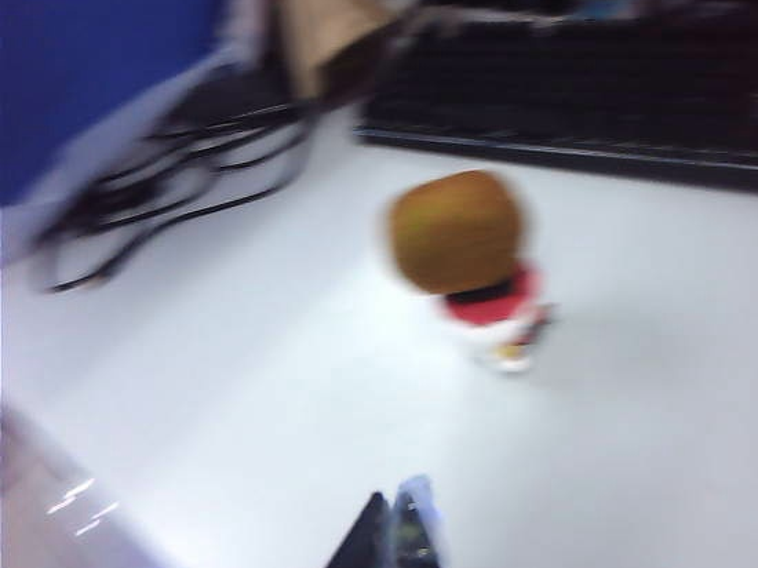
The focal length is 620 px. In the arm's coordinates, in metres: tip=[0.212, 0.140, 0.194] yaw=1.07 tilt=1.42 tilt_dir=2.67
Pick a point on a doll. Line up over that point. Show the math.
Doll: at (499, 320)
Spot straight below the gripper: below the picture
Gap right in the picture ≈ 0.003 m
Gap up in the picture ≈ 0.159 m
Picture right, in the arm's axes = (cos(yaw), sin(yaw)) = (cos(1.07), sin(1.07)) = (0.480, 0.877)
Picture up, in the arm's axes = (-sin(yaw), cos(yaw)) = (-0.877, 0.480)
Move = gap right × picture right + gap up × picture up = 0.003 × (0.480, 0.877) + 0.159 × (-0.877, 0.480) = (-0.138, 0.079) m
New position = tip + move = (0.212, 0.140) + (-0.138, 0.079) = (0.074, 0.219) m
Length of the move = √((-0.138)² + 0.079²) = 0.159 m
Lined up before the move (within 0.02 m)? 0.159 ≥ 0.02, so no
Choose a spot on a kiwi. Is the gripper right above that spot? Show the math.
Kiwi: at (455, 232)
Spot straight below the gripper: below the picture
Gap right in the picture ≈ -0.008 m
Gap up in the picture ≈ 0.167 m
Picture right, in the arm's axes = (cos(yaw), sin(yaw)) = (cos(1.07), sin(1.07)) = (0.480, 0.877)
Picture up, in the arm's axes = (-sin(yaw), cos(yaw)) = (-0.877, 0.480)
Move = gap right × picture right + gap up × picture up = -0.008 × (0.480, 0.877) + 0.167 × (-0.877, 0.480) = (-0.150, 0.073) m
New position = tip + move = (0.212, 0.140) + (-0.150, 0.073) = (0.062, 0.213) m
Length of the move = √((-0.150)² + 0.073²) = 0.167 m
Lined up (within 0.02 m)? 0.167 ≥ 0.02, so no
